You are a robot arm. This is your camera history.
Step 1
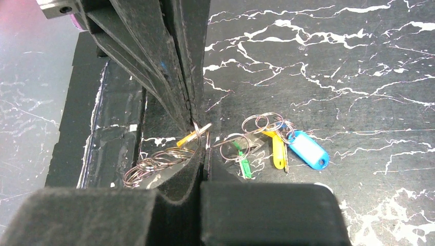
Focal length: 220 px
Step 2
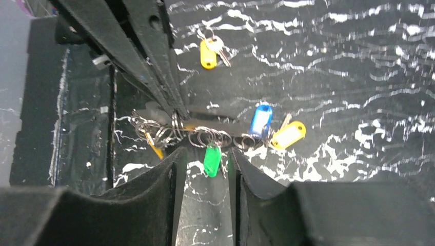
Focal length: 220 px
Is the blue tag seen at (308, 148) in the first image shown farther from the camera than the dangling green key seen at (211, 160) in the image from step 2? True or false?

false

